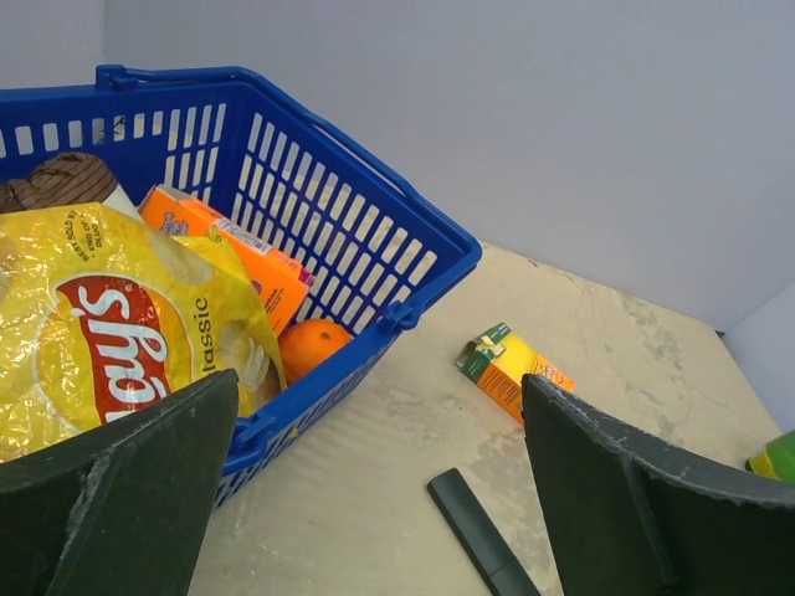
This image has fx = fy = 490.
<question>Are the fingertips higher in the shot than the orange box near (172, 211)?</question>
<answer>no</answer>
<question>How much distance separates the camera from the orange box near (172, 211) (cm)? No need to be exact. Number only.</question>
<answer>40</answer>
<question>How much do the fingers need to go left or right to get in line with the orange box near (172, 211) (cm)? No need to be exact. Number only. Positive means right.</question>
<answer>-18</answer>
